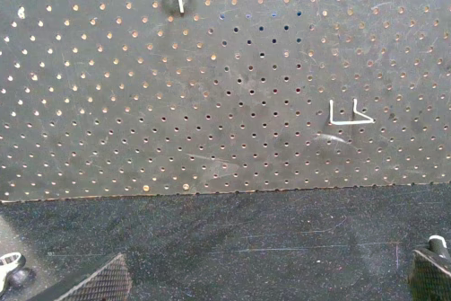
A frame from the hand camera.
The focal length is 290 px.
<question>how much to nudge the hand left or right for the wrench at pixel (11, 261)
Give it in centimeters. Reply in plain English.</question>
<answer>Lining my fingers up with the wrench at pixel (11, 261) takes a sideways move of 25.2 cm to the left.</answer>
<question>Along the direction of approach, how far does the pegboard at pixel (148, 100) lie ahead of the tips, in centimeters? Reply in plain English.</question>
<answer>Depth-wise, along the approach, the pegboard at pixel (148, 100) lies in front of the fingers by 24.2 cm.</answer>
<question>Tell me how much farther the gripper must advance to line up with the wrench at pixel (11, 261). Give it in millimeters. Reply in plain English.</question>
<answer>The gripper's remaining advance to be level with the wrench at pixel (11, 261) is 121 mm.</answer>
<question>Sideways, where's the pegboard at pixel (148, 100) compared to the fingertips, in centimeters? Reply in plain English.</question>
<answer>Centering the tool tip on the pegboard at pixel (148, 100) calls for a sideways translation of 14.2 cm to the left.</answer>
